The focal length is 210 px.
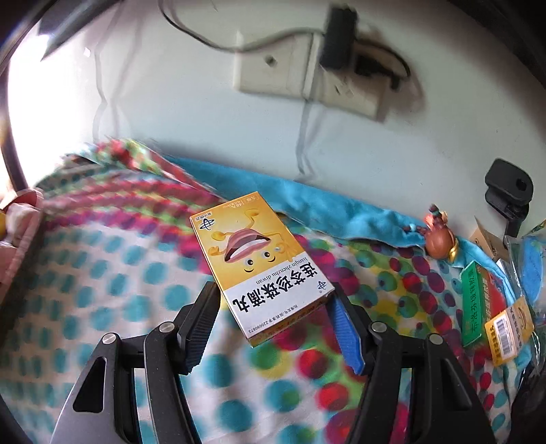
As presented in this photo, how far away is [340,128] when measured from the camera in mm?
221

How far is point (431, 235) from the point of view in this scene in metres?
0.204

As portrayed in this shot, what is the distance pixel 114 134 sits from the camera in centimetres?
30.3

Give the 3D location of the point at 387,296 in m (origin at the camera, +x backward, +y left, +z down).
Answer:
(-0.168, -0.108, 0.059)

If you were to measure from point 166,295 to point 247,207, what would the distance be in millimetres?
99

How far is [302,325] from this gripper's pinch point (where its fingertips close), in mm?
44

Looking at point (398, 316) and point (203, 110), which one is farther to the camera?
point (203, 110)

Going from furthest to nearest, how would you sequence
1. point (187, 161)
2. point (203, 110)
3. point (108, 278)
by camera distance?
point (187, 161) → point (203, 110) → point (108, 278)

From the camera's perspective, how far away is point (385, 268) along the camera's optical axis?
0.193 meters

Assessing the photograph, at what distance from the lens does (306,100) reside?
20.9 centimetres

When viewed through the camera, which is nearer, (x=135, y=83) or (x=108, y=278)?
(x=108, y=278)

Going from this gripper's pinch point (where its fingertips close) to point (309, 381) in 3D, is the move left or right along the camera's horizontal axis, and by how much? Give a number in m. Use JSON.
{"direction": "right", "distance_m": 0.024}

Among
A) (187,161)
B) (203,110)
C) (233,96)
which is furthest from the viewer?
(187,161)

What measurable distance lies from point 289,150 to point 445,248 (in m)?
0.233

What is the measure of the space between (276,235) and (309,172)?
0.178 m

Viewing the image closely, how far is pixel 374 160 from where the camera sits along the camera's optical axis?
233 millimetres

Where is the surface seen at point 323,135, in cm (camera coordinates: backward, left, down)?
(-23.3, -6.4, -12.0)

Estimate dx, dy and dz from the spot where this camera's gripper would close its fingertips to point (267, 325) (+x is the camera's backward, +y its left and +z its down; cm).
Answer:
(4.0, 0.3, 0.6)

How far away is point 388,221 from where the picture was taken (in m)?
0.231

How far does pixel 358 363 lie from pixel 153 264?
180mm

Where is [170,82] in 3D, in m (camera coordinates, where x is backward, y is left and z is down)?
(-0.222, 0.147, -0.219)

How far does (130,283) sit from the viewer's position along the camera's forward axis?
15.4cm

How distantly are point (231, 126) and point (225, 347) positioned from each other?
0.257m

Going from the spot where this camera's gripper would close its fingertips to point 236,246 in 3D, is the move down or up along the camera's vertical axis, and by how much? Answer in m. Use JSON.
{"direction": "up", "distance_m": 0.029}

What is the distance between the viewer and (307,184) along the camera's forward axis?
284mm

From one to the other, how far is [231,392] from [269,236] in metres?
0.106
